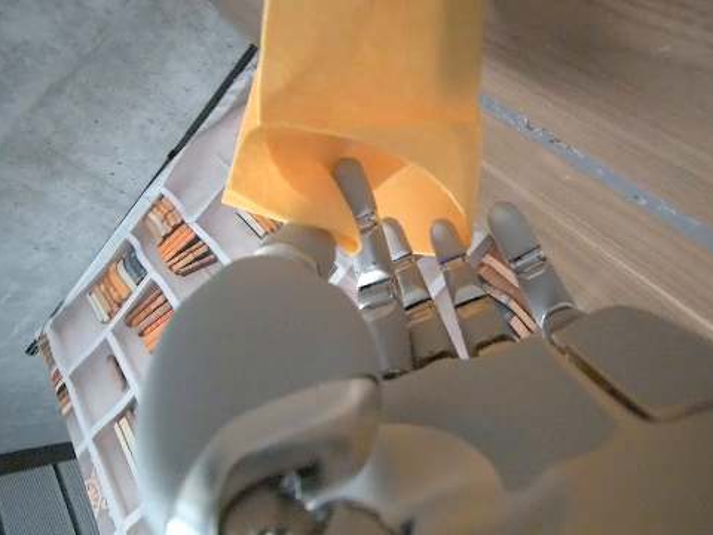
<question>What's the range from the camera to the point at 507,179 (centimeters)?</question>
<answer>~38.5 cm</answer>
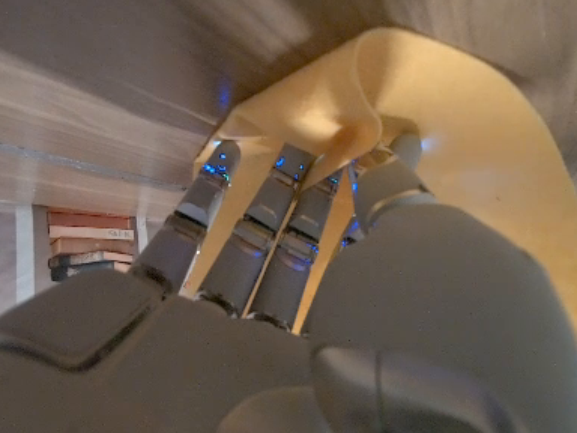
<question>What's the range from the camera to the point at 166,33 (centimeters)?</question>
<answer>~9.5 cm</answer>
